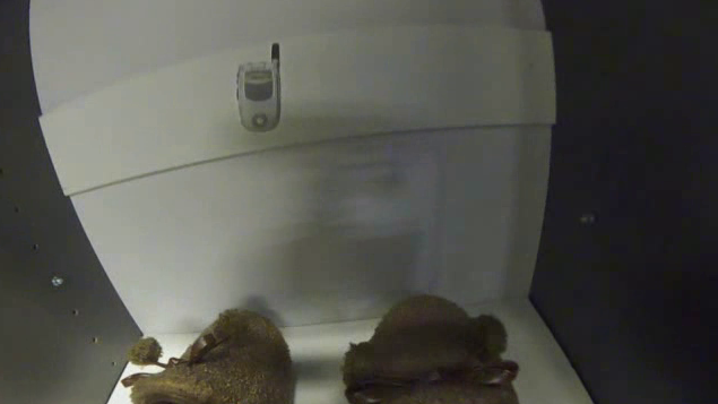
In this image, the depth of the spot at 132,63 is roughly 18.1 cm.
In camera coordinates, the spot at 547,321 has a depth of 23.6 cm.
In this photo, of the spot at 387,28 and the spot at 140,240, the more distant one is the spot at 140,240.
